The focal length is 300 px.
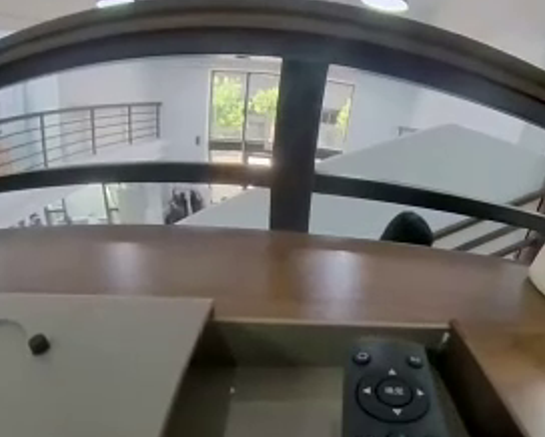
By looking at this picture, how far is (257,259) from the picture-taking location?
330 millimetres

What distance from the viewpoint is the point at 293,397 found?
151mm

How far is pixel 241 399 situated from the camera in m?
0.152

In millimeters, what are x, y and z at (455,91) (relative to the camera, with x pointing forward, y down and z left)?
(378, -194, -232)

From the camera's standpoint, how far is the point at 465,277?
0.299m

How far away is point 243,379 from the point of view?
6.51 inches

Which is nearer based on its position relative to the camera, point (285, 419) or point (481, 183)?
point (285, 419)

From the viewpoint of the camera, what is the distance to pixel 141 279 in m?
0.295

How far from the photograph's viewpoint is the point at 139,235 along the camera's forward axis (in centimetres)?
39.9

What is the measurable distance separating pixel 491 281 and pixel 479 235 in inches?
77.92

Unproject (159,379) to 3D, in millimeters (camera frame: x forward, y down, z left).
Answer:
(117, 61, 50)

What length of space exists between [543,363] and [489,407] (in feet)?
0.367

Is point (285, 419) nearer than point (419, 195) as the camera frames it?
Yes

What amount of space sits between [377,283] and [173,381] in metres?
0.219

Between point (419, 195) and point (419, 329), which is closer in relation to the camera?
point (419, 329)

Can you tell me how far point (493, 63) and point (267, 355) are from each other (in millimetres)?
455

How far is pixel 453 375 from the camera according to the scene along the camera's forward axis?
5.62 inches
